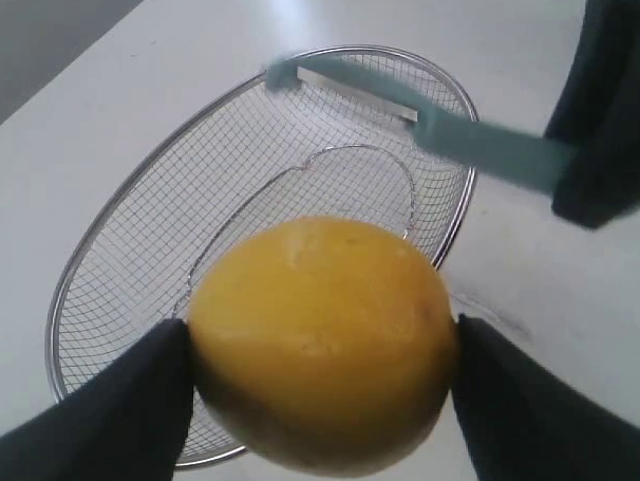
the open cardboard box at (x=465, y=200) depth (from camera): Not in view.
distance camera to pixel (x=408, y=389): 3.8 inches.
